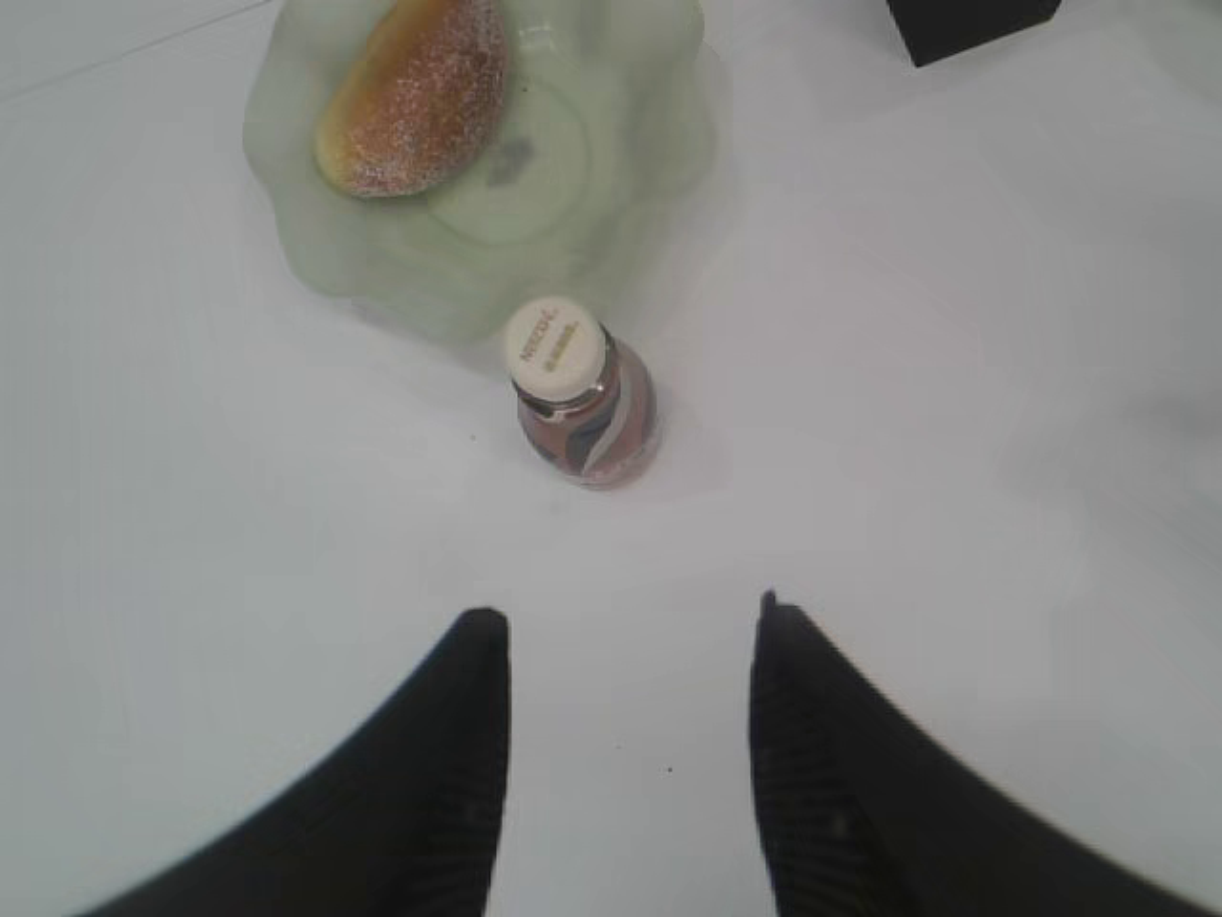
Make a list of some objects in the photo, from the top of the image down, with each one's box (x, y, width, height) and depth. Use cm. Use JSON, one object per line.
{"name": "green glass bowl", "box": [244, 0, 470, 342], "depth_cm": 47.9}
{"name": "brown bread roll", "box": [315, 0, 193, 197], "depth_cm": 42.7}
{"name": "small glass jar", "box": [504, 296, 155, 193], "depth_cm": 31.3}

